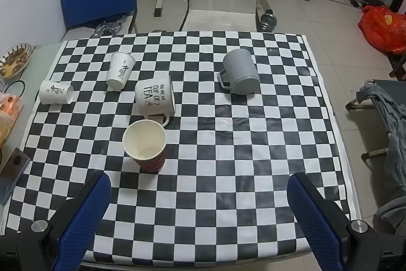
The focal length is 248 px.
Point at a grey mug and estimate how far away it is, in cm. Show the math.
Pixel: (240, 76)
Endpoints: (232, 50), (242, 95)
Span in pixels = √((242 − 232)² + (95 − 50)²) = 46 px
Physical span ≈ 12.5 cm
Depth = focal length × physical span ÷ span in pixels = 248 × 12.5 ÷ 46 = 67.4 cm
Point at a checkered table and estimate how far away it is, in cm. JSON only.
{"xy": [240, 176], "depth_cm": 54.8}
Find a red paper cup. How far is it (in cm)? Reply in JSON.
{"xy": [147, 146], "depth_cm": 48.4}
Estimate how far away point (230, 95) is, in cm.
67.5
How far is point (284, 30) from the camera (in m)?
2.016
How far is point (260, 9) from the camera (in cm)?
210.1
